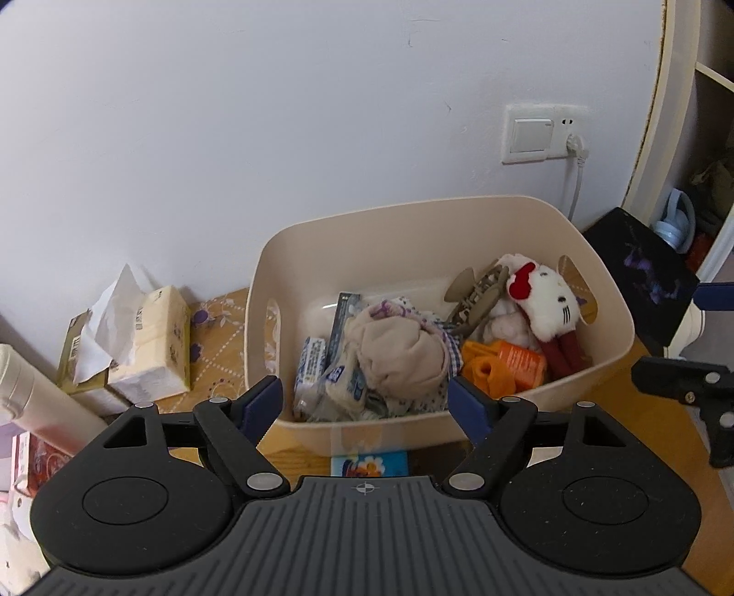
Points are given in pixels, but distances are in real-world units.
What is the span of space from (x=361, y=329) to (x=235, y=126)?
233mm

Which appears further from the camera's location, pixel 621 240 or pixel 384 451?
pixel 621 240

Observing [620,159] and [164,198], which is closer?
[164,198]

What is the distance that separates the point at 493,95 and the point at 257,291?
0.35m

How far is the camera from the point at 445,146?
0.38 meters

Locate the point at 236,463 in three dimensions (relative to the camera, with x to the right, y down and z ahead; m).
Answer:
(-0.029, 0.036, 0.067)

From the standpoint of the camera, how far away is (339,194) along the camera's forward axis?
15.33 inches

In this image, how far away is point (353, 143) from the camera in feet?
1.14

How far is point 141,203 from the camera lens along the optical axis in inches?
12.03

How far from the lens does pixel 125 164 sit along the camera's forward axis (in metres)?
0.27

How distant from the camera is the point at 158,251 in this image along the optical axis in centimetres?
35.5

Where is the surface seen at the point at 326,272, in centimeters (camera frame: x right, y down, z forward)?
(-4.1, -3.0, 36.2)

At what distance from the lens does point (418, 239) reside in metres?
0.35

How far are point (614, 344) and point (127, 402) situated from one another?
1.643ft

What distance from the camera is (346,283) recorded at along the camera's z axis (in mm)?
376

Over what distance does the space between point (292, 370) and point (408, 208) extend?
0.19 m

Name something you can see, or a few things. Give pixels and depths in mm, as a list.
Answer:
- beige plastic bin (459, 211): 328 mm
- wall socket (546, 133): 396 mm
- blue card (369, 463): 261 mm
- tissue pack (152, 339): 311 mm
- red bow (521, 283): 281 mm
- rolled beige cloth (399, 353): 242 mm

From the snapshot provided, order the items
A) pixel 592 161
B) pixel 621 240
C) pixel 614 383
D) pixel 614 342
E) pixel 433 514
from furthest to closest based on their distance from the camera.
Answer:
pixel 621 240 > pixel 592 161 > pixel 614 383 > pixel 614 342 > pixel 433 514
